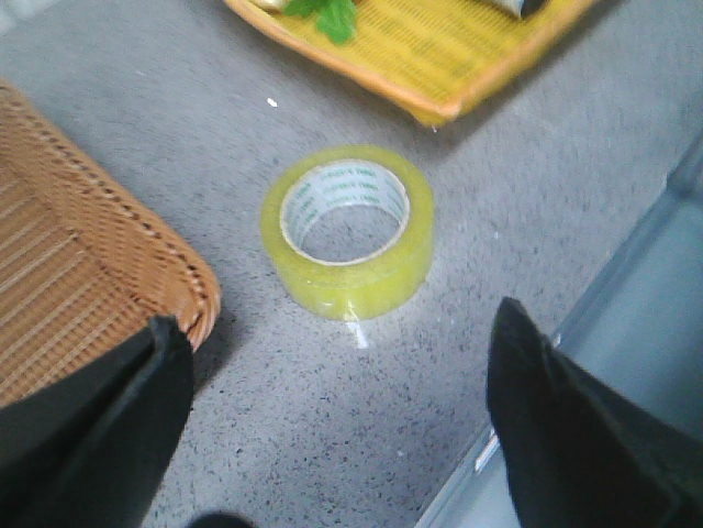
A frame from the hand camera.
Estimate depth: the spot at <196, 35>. 53.8 cm.
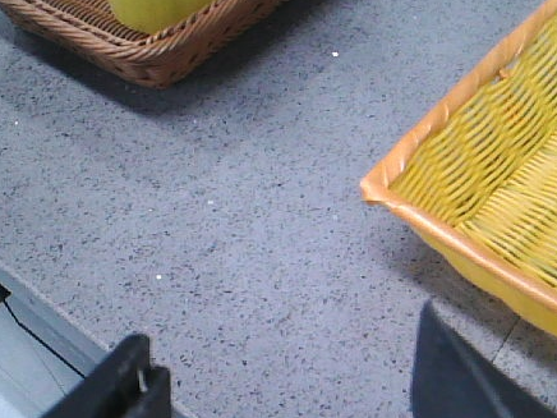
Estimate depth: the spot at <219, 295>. 35.8 cm.
